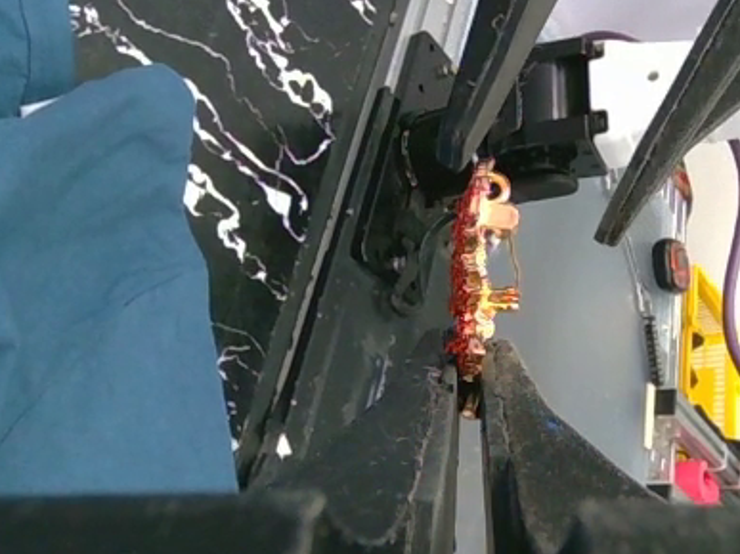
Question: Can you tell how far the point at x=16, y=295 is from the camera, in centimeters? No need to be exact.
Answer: Roughly 34 centimeters.

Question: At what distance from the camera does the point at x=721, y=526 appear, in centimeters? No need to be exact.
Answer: Somewhere near 3 centimeters.

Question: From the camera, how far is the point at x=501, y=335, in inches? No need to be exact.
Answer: The depth is 25 inches.

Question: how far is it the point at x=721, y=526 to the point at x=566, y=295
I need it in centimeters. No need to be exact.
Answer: About 73 centimeters.

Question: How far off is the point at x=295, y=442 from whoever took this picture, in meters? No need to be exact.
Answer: Roughly 0.46 meters.

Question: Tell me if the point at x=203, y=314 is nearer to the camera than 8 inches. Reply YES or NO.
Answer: NO.

